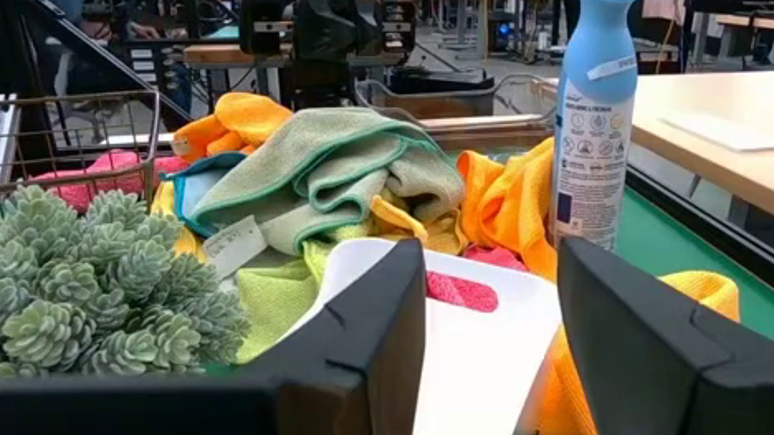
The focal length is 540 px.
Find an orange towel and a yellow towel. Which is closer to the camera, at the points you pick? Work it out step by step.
Orange towel: at (248, 116), depth ≈ 60.8 cm
Yellow towel: at (564, 420), depth ≈ 27.8 cm
Comparison: 27.8 < 60.8
Closer to the camera: yellow towel
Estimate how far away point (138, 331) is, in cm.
21.6
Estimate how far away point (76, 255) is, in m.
0.22
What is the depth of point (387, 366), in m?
0.07
